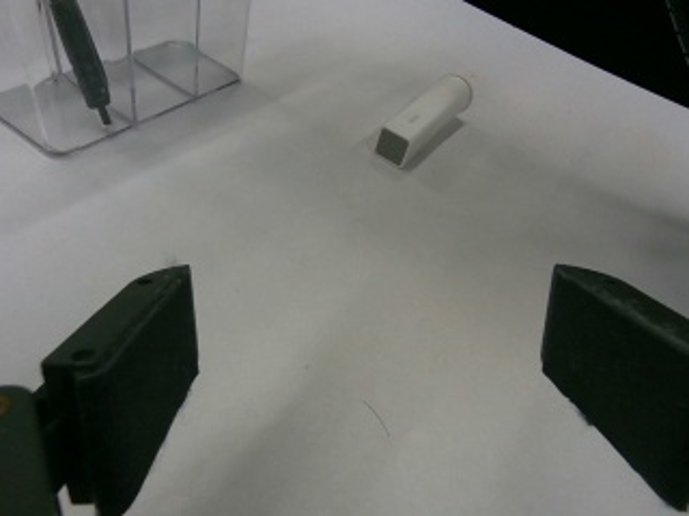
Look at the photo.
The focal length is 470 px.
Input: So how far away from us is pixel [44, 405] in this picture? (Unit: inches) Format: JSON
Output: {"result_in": 2.4}
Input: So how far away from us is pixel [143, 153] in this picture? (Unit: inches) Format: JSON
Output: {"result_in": 8.7}
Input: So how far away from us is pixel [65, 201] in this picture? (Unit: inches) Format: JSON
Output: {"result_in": 7.4}
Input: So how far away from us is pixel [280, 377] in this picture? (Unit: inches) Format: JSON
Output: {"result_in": 6.3}
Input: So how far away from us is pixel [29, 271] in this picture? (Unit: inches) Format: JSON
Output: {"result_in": 6.4}
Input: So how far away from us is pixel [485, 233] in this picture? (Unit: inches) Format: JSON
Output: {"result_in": 9.6}
